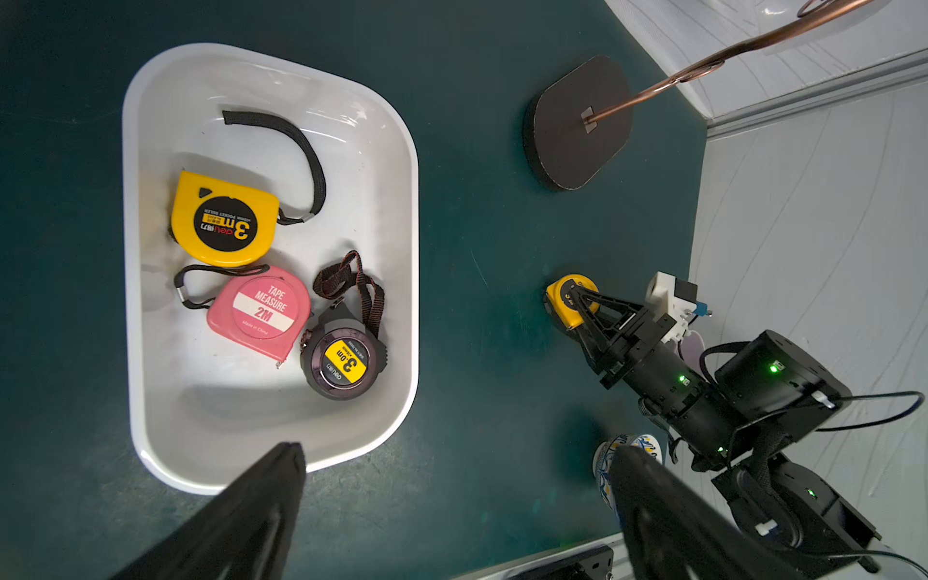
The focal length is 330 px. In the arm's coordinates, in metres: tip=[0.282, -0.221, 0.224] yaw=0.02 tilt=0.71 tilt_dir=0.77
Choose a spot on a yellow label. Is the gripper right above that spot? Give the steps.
Yellow label: pixel (343, 357)
Going straight down, the gripper lands at: (333, 352)
Offset right in the picture ≈ 0.008 m
Offset up in the picture ≈ -0.004 m
Picture right, in the arm's axes = (cos(yaw), sin(yaw)) = (cos(0.02), sin(0.02)) = (1.000, 0.020)
Picture up, in the arm's axes = (-sin(yaw), cos(yaw)) = (-0.020, 1.000)
Move = offset right × picture right + offset up × picture up = 0.008 × (1.000, 0.020) + (-0.004) × (-0.020, 1.000) = (0.008, -0.004) m
Goal = tip + move = (0.282, -0.221) + (0.008, -0.004) = (0.290, -0.225) m
Length of the move = √(0.008² + (-0.004)²) = 0.009 m
Lined up (within 0.02 m)? 0.009 < 0.02, so yes
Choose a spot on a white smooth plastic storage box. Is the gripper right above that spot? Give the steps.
White smooth plastic storage box: pixel (214, 405)
Going straight down, the gripper lands at: (333, 352)
Offset right in the picture ≈ -0.075 m
Offset up in the picture ≈ -0.035 m
Picture right, in the arm's axes = (cos(yaw), sin(yaw)) = (cos(0.02), sin(0.02)) = (1.000, 0.020)
Picture up, in the arm's axes = (-sin(yaw), cos(yaw)) = (-0.020, 1.000)
Move = offset right × picture right + offset up × picture up = -0.075 × (1.000, 0.020) + (-0.035) × (-0.020, 1.000) = (-0.074, -0.037) m
Goal = tip + move = (0.282, -0.221) + (-0.074, -0.037) = (0.208, -0.258) m
Length of the move = √((-0.074)² + (-0.037)²) = 0.083 m
Lined up (within 0.02 m)? 0.083 ≥ 0.02, so no
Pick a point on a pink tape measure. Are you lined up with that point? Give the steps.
Pink tape measure: pixel (259, 311)
Going straight down, the gripper lands at: (333, 352)
Offset right in the picture ≈ -0.046 m
Offset up in the picture ≈ 0.030 m
Picture right, in the arm's axes = (cos(yaw), sin(yaw)) = (cos(0.02), sin(0.02)) = (1.000, 0.020)
Picture up, in the arm's axes = (-sin(yaw), cos(yaw)) = (-0.020, 1.000)
Move = offset right × picture right + offset up × picture up = -0.046 × (1.000, 0.020) + 0.030 × (-0.020, 1.000) = (-0.047, 0.029) m
Goal = tip + move = (0.282, -0.221) + (-0.047, 0.029) = (0.235, -0.192) m
Length of the move = √((-0.047)² + 0.029²) = 0.055 m
Lined up (within 0.02 m)? 0.055 ≥ 0.02, so no
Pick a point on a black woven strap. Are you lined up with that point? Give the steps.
Black woven strap: pixel (236, 117)
Going straight down, the gripper lands at: (333, 352)
Offset right in the picture ≈ -0.060 m
Offset up in the picture ≈ 0.158 m
Picture right, in the arm's axes = (cos(yaw), sin(yaw)) = (cos(0.02), sin(0.02)) = (1.000, 0.020)
Picture up, in the arm's axes = (-sin(yaw), cos(yaw)) = (-0.020, 1.000)
Move = offset right × picture right + offset up × picture up = -0.060 × (1.000, 0.020) + 0.158 × (-0.020, 1.000) = (-0.063, 0.157) m
Goal = tip + move = (0.282, -0.221) + (-0.063, 0.157) = (0.219, -0.064) m
Length of the move = √((-0.063)² + 0.157²) = 0.169 m
Lined up (within 0.02 m)? 0.169 ≥ 0.02, so no
